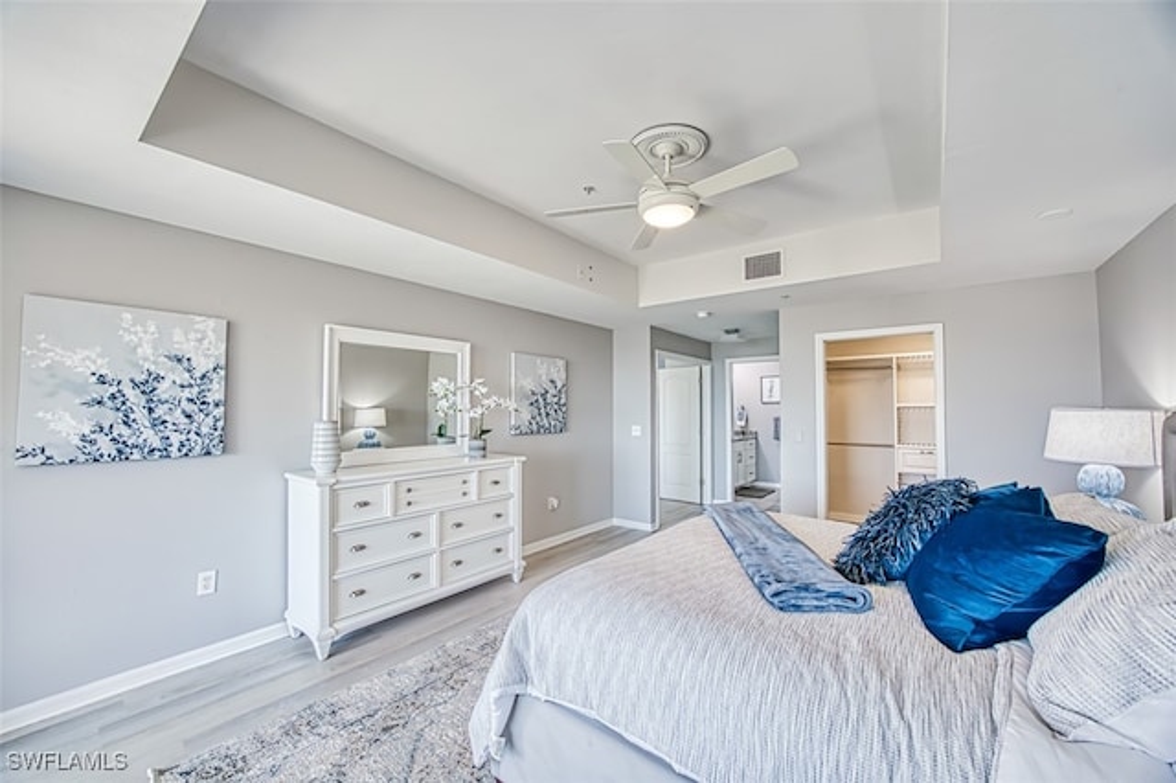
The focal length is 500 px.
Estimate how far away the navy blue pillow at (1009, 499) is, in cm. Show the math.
Edges: (975, 494), (1050, 506)
True span ≈ 25.8 cm
Apparent span = √((1050 − 975)² + (506 − 494)²) = 76 px
Depth = focal length × true span ÷ apparent span = 500 × 25.8 ÷ 76 = 169.7 cm
